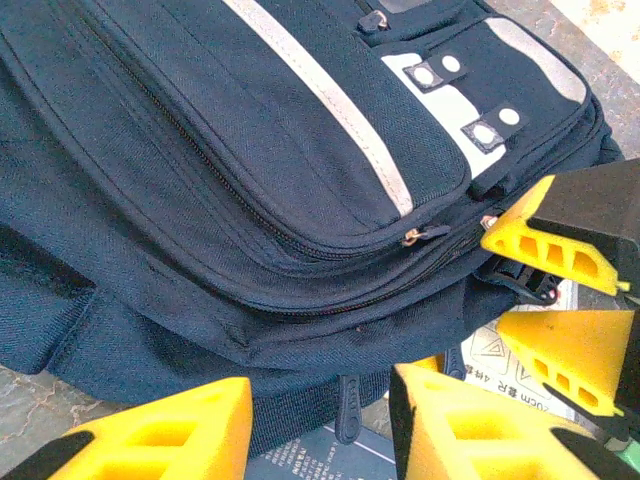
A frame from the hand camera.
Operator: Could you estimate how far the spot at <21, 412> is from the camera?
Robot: 167 mm or so.
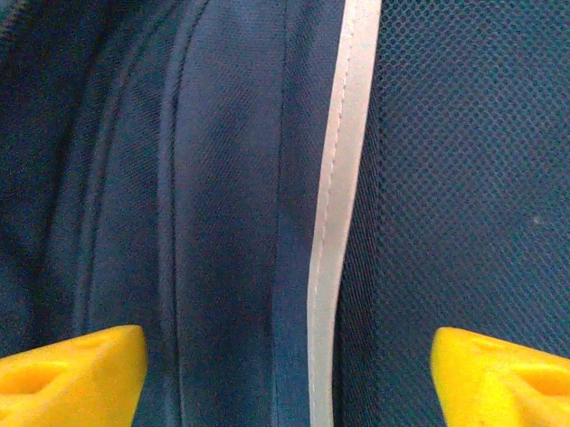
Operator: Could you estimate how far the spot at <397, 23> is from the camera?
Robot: 99 mm or so.
